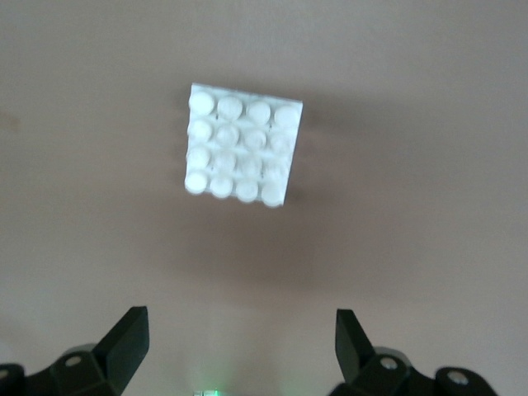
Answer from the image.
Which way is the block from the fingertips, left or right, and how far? 0.014m left
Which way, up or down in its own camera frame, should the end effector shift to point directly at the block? up
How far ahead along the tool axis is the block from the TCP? 0.223m
